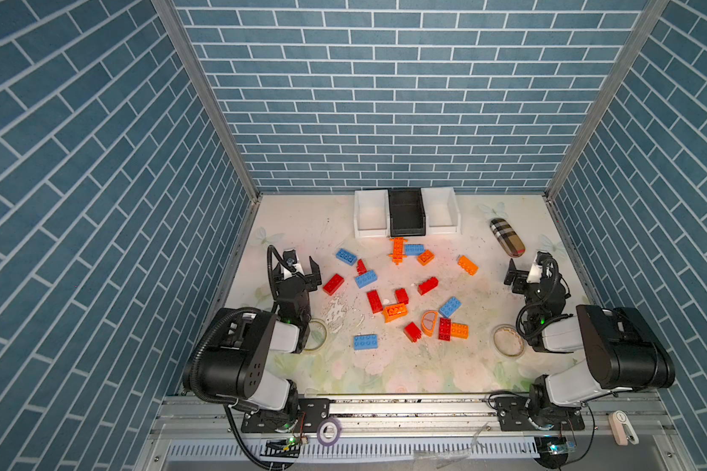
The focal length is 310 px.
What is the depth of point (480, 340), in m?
0.875
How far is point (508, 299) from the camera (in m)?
0.959
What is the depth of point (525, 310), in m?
0.763
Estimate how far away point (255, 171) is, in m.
1.190
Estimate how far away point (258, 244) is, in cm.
108.7
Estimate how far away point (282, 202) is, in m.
1.221
